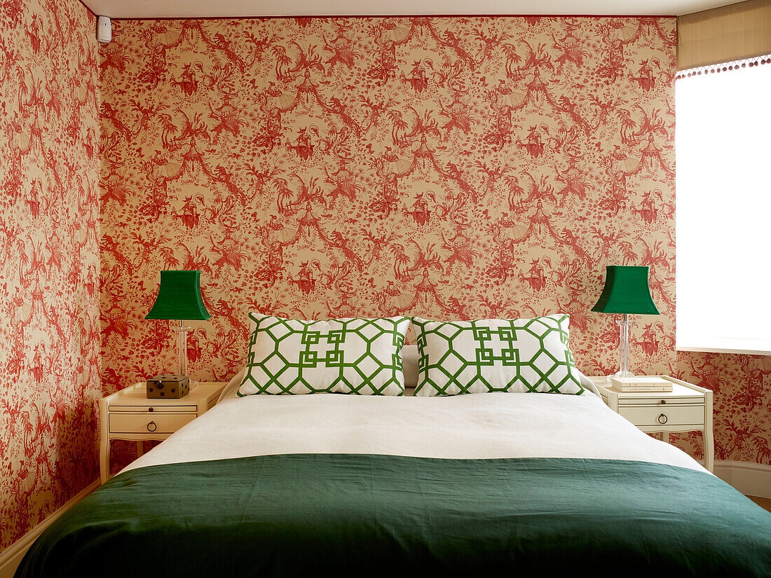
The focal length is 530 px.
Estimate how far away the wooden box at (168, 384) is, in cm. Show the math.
Opposite edges: (146, 386), (189, 386)
Actual size ≈ 21.3 cm
Size in the image = 189 - 146 = 43 px
Distance = focal length × actual size / size in the image = 530 × 21.3 / 43 = 262.5 cm
